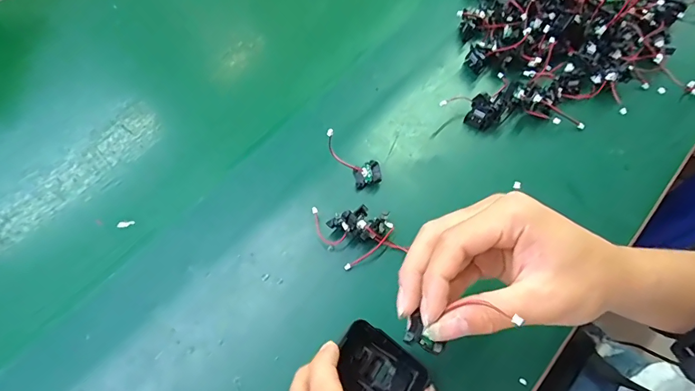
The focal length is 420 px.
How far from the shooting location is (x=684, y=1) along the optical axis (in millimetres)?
446

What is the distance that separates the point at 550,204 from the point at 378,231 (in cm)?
16.4

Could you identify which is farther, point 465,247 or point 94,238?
point 94,238

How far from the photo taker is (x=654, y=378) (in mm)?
388

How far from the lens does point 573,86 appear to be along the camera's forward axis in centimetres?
40.3

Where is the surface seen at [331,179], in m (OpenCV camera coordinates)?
(-0.014, -0.014, 0.368)

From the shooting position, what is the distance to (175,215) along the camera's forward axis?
1.190 ft

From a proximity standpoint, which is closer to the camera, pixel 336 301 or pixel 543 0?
pixel 336 301

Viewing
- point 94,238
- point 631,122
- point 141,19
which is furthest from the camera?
point 141,19

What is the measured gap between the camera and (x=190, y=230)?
1.164 ft

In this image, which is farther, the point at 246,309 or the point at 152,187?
the point at 152,187

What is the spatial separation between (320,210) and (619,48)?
1.078ft

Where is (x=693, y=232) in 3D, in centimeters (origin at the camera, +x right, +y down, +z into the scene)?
(69.0, 7.4, 83.0)

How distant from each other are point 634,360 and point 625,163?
0.689 ft

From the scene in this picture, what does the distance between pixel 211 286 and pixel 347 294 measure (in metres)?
0.109

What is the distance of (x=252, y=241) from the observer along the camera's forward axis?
1.144 feet

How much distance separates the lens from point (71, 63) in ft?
2.589

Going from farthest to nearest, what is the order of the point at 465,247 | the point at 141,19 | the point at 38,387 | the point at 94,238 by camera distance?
the point at 141,19
the point at 94,238
the point at 38,387
the point at 465,247

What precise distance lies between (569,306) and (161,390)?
0.905 ft

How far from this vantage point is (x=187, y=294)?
331mm

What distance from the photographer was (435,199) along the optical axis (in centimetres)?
37.5

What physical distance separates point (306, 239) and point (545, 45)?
0.980 ft

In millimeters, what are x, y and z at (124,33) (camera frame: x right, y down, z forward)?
(-456, -332, 850)
